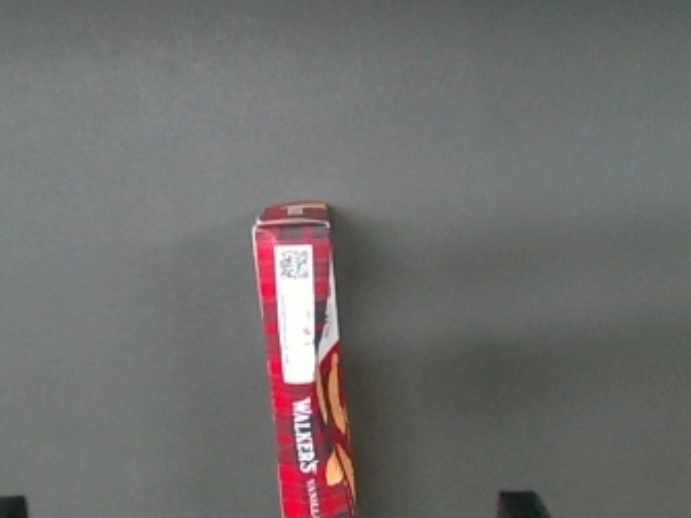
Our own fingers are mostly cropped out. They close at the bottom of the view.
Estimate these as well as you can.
1. Is the gripper pointing at the box at [311, 399] tightly enough, meaning within 4.1 centimeters? Return a boolean.
False
2. Given the gripper's current pointing direction, how far ahead of the fingertips is the box at [311, 399]? In centimetres, please.
25.0
